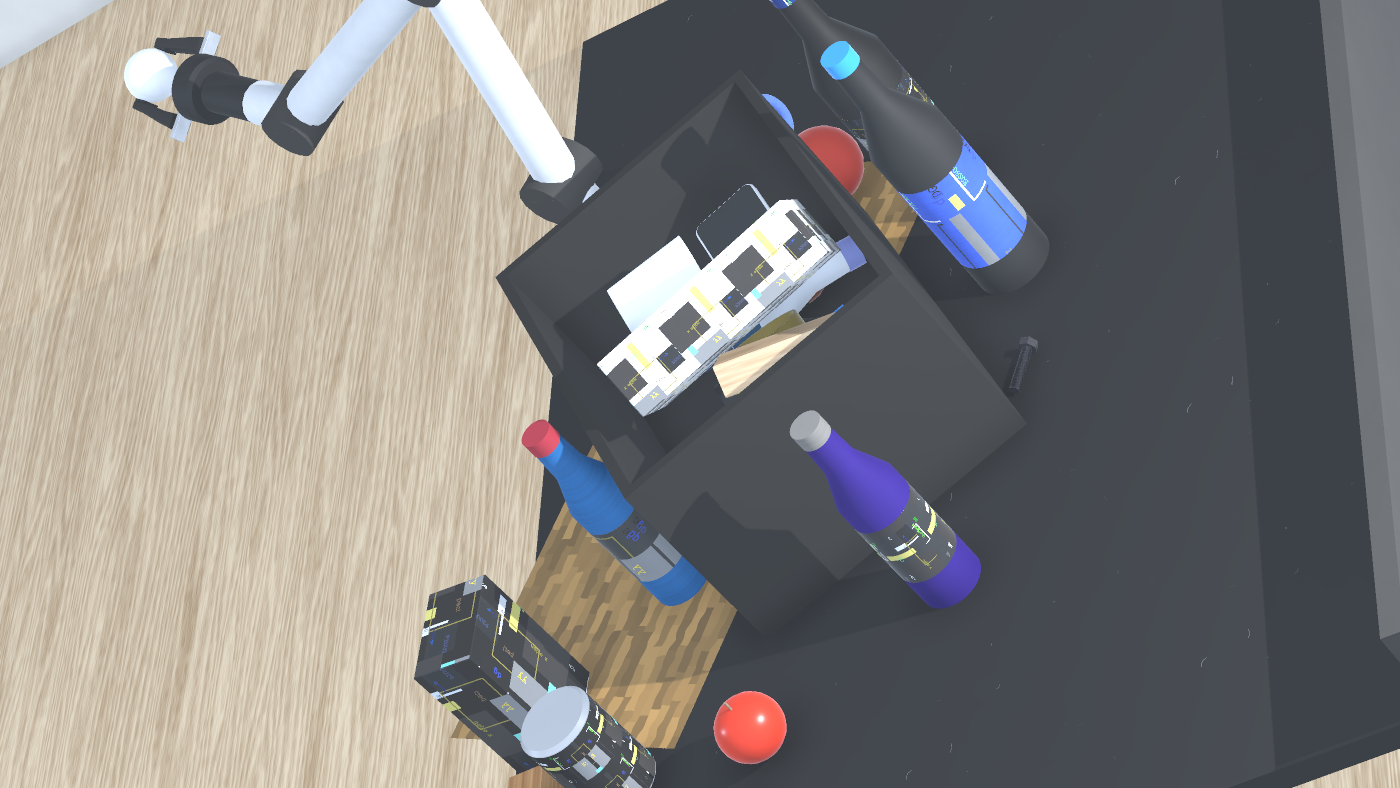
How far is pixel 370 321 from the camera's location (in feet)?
19.997

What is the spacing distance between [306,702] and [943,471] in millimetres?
2171

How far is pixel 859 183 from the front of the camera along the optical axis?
394.8 centimetres

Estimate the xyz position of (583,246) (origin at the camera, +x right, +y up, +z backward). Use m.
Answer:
(-0.109, 0.138, -3.834)

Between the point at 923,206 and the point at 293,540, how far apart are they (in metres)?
2.368

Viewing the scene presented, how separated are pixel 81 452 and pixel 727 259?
298.8 cm

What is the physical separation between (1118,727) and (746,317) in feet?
1.644

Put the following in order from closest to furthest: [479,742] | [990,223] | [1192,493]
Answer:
[1192,493] → [990,223] → [479,742]

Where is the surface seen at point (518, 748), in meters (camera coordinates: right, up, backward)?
(-0.164, -0.320, -3.692)

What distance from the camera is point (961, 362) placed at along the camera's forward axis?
355.2 centimetres

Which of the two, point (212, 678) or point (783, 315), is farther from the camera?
point (212, 678)

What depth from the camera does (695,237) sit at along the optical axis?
12.694 ft

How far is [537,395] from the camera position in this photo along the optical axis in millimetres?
5730

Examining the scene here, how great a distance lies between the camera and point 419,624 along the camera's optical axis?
5568 millimetres

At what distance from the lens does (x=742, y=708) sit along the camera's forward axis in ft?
11.521

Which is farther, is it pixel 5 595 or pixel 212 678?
pixel 5 595

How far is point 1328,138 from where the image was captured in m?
3.604

